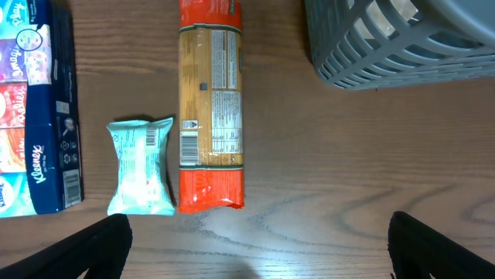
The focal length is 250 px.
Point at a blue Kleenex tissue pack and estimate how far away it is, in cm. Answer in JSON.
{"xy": [40, 149], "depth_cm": 29.4}
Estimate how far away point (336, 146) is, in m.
0.358
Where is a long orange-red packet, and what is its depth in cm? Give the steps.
Position in the image: (210, 74)
Edge pixels: (180, 106), (241, 106)
Apparent span = 241 − 180 = 61 px
Physical span ≈ 8.0 cm
Depth = focal length × physical span ÷ apparent span = 250 × 8.0 ÷ 61 = 32.8 cm
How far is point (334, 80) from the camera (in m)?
0.299
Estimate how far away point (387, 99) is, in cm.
36.0
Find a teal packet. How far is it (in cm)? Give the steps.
Position in the image: (141, 197)
Edge pixels: (140, 120), (141, 214)
Apparent span = √((141 − 140)² + (214 − 120)²) = 94 px
Physical span ≈ 12.2 cm
Depth = focal length × physical span ÷ apparent span = 250 × 12.2 ÷ 94 = 32.4 cm
